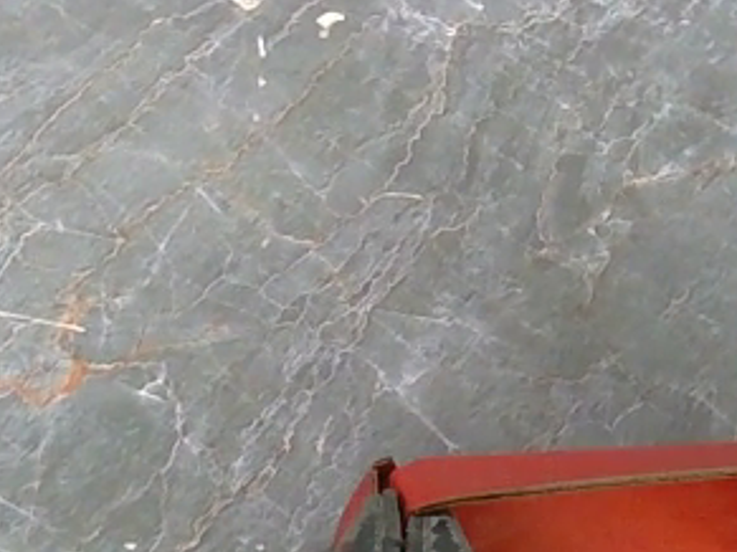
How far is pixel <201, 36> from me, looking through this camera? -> It's roughly 30.0 cm from the lens.
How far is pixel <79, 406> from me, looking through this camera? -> It's roughly 24.0 cm from the lens.
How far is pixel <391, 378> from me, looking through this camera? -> It's roughly 25.0 cm from the lens.
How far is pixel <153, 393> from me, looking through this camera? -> It's roughly 24.3 cm from the lens.
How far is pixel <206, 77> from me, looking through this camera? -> It's roughly 29.3 cm from the lens.
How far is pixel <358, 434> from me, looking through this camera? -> It's roughly 24.2 cm from the lens.
